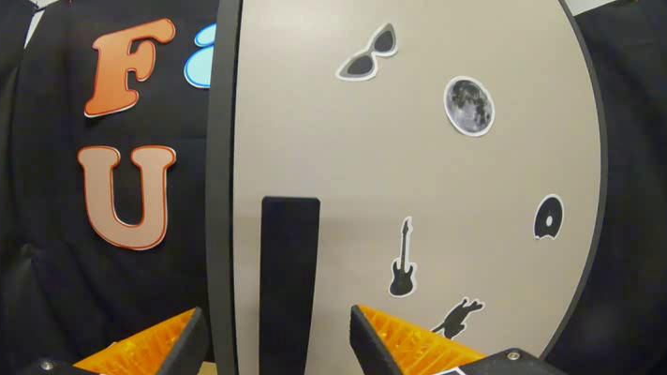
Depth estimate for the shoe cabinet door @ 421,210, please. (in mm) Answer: It's about 206 millimetres away.
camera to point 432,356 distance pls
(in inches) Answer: The depth is 3.7 inches.
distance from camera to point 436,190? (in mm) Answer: Estimated at 207 millimetres.
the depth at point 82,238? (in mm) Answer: Depth: 586 millimetres.
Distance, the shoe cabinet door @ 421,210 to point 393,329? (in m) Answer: Somewhere around 0.105 metres.
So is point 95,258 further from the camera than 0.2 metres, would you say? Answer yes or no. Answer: yes
